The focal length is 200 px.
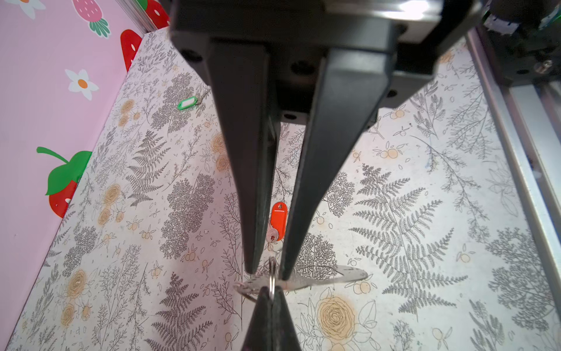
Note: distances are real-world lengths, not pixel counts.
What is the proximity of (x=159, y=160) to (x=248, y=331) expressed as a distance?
38.1cm

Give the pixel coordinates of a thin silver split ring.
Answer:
[272, 274]

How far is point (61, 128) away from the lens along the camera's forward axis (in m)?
0.428

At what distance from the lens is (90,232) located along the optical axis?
0.362 meters

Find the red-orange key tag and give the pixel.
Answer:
[278, 219]

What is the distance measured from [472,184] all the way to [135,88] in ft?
2.180

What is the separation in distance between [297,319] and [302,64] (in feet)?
0.778

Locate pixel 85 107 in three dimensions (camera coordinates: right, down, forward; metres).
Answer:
(-0.448, -0.174, 0.471)

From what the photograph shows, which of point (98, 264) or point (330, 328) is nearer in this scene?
point (330, 328)

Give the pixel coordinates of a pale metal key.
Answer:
(272,235)

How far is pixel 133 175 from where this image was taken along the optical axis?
38.1 cm

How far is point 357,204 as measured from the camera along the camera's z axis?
24.3 centimetres

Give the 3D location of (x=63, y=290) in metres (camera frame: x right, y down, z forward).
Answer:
(-0.356, 0.169, 0.333)

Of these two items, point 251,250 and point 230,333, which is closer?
point 251,250

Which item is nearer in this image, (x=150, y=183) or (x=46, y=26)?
(x=150, y=183)

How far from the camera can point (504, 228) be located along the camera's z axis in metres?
0.196

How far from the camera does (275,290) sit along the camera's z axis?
89mm

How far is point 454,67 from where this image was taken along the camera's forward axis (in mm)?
269

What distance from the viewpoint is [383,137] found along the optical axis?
264 mm

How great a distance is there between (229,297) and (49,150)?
48.6 cm
